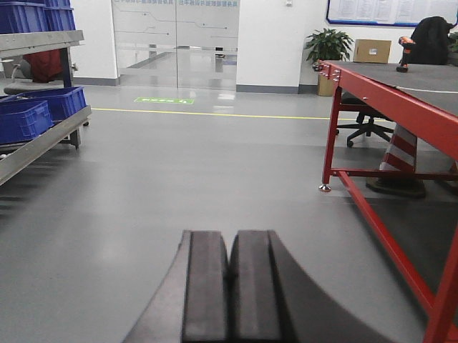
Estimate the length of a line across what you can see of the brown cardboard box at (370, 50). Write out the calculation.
Real span ≈ 23.5 cm
Edges: (354, 50), (389, 51)
Span in pixels = √((389 - 354)² + (51 - 50)²) = 35 px
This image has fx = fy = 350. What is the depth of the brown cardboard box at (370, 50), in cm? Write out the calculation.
Distance = focal length · real span / span in pixels = 350 · 23.5 / 35 = 235.0 cm
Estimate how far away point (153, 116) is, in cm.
387.5
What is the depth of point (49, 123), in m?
2.19
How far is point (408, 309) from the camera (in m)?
1.37
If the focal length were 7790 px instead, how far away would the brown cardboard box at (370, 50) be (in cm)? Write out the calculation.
Distance = focal length · real span / span in pixels = 7790 · 23.5 / 35 = 5230.4 cm
